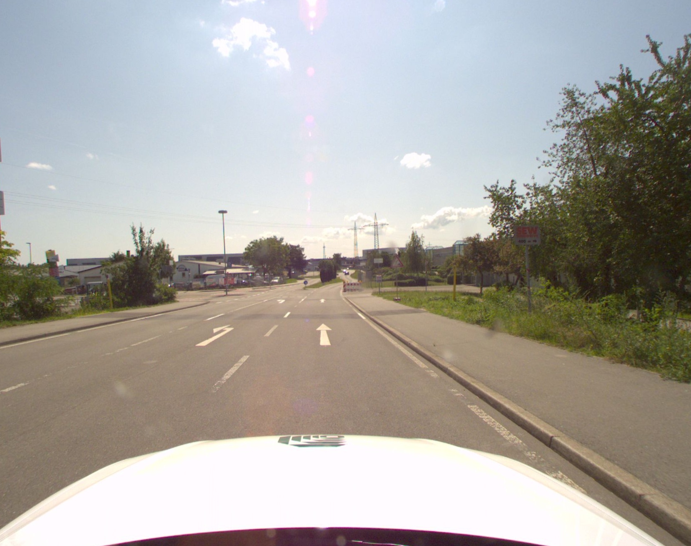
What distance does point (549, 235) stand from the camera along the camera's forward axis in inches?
580

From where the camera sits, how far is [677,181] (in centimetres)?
917

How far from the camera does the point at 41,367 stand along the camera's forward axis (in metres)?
7.09

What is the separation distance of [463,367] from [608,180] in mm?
6795

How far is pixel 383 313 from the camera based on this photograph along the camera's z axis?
57.0 feet

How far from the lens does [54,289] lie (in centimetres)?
1593

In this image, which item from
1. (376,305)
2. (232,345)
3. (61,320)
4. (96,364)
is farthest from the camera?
(376,305)

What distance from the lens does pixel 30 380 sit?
609 cm

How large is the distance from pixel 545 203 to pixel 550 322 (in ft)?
27.6

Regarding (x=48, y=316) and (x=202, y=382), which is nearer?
(x=202, y=382)

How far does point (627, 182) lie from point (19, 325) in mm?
18981

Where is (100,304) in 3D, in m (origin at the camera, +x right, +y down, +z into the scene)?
(-14.25, 1.82, 22.12)

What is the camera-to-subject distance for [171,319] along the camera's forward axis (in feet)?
56.1

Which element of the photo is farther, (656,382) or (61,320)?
(61,320)

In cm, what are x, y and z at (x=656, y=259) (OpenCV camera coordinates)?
(646, -26, 929)

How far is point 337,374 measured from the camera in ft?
22.0

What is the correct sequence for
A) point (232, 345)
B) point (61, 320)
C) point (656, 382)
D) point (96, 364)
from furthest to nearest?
point (61, 320)
point (232, 345)
point (96, 364)
point (656, 382)

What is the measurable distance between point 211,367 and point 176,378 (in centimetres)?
92

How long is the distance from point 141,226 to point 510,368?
2542cm

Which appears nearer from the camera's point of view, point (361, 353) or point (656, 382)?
point (656, 382)

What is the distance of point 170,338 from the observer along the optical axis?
11051 mm

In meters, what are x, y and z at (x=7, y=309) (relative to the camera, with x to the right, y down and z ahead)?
(-14.78, 1.59, 16.26)

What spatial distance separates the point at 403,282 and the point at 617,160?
1936 inches
